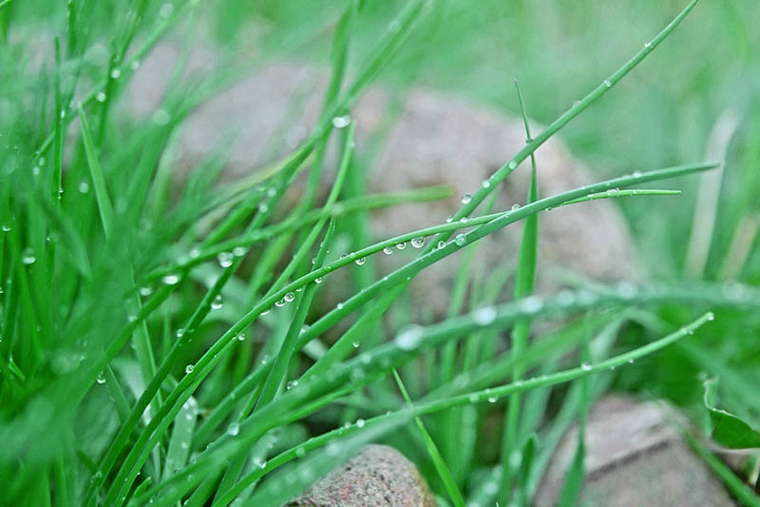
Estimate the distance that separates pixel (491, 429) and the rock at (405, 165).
11.6 centimeters.

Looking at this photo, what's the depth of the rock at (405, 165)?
49.3 centimeters.

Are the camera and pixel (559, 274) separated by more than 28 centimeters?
Yes.

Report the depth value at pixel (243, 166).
48.3 centimeters.

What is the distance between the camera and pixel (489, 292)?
46.4 centimeters.

